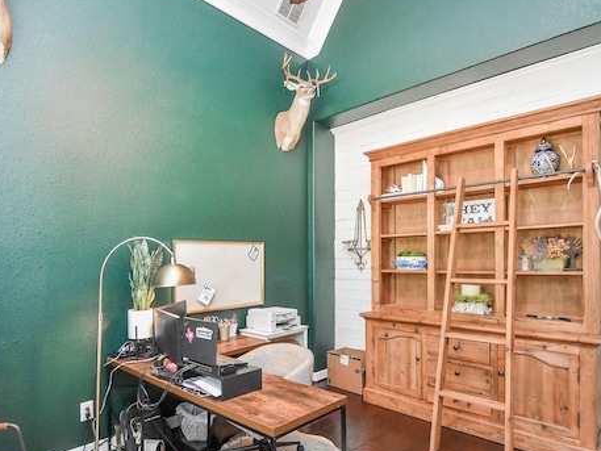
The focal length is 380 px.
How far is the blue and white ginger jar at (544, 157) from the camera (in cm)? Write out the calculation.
Endpoints: (544, 138), (544, 175)
True size ≈ 28.8 cm
Apparent size = 175 − 138 = 37 px
Distance from the camera = focal length × true size / apparent size = 380 × 28.8 / 37 = 295.8 cm
